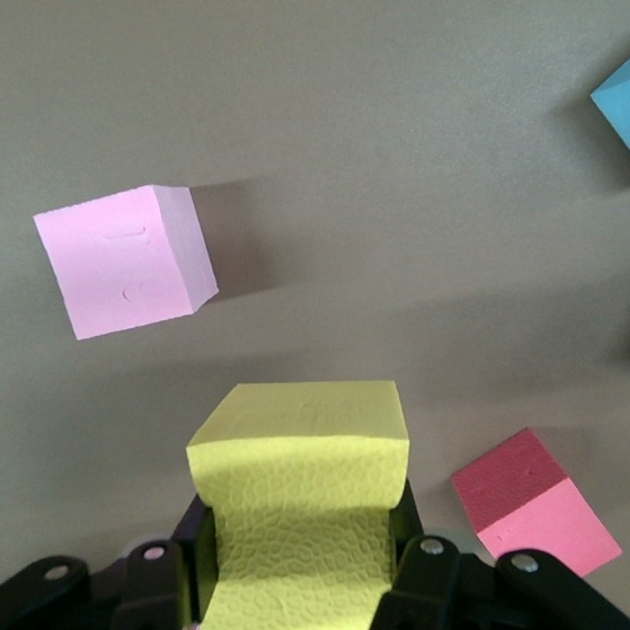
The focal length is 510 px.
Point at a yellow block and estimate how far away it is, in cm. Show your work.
Location: (299, 462)
Edge pixels: (211, 505), (394, 505)
Size in the image = 394 − 211 = 183 px
True size ≈ 5.0 cm
Distance from the camera = focal length × true size / size in the image = 510 × 5.0 / 183 = 13.9 cm
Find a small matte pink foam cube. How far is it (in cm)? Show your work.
Location: (127, 252)
Edge pixels: (57, 279), (203, 240)
Size in the image = √((203 − 57)² + (279 − 240)²) = 151 px
True size ≈ 7.6 cm
Distance from the camera = focal length × true size / size in the image = 510 × 7.6 / 151 = 25.7 cm
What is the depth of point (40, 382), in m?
0.31
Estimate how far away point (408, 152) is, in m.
0.28
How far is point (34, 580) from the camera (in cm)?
10.3
